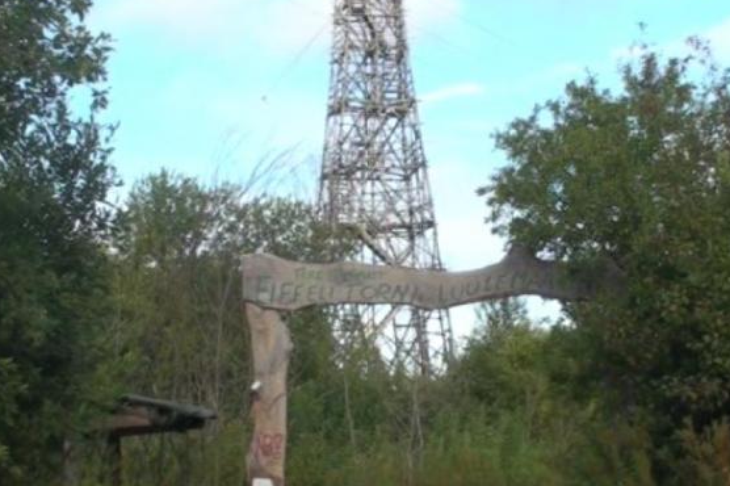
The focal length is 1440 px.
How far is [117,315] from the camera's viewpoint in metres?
15.1

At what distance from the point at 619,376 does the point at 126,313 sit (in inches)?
246

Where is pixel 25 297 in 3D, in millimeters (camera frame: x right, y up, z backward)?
(-2313, -372, -9819)

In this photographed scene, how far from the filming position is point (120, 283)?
15945mm

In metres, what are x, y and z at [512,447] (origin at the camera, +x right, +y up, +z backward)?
(2.21, -3.05, -21.46)

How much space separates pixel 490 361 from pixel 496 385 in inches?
34.8

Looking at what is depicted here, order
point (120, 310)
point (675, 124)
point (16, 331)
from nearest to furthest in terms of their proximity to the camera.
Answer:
point (16, 331) → point (675, 124) → point (120, 310)

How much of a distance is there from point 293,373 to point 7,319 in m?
9.69

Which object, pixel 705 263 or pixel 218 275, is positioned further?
pixel 218 275

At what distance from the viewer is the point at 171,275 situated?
53.9 feet

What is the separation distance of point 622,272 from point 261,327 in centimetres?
377

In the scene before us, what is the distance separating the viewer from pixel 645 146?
496 inches

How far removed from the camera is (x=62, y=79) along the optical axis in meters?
10.3

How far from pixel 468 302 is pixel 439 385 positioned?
989 cm

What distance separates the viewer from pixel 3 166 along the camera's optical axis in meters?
10.4

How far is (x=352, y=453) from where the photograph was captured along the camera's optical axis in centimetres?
1820

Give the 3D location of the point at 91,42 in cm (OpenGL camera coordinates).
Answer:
(-195, 142, -1028)

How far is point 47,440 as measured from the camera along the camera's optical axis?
11.2 metres

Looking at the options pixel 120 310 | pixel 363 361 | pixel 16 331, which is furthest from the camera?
pixel 363 361

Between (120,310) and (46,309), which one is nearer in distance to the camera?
(46,309)

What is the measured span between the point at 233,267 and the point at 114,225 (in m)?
5.32

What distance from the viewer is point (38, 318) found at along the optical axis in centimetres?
974
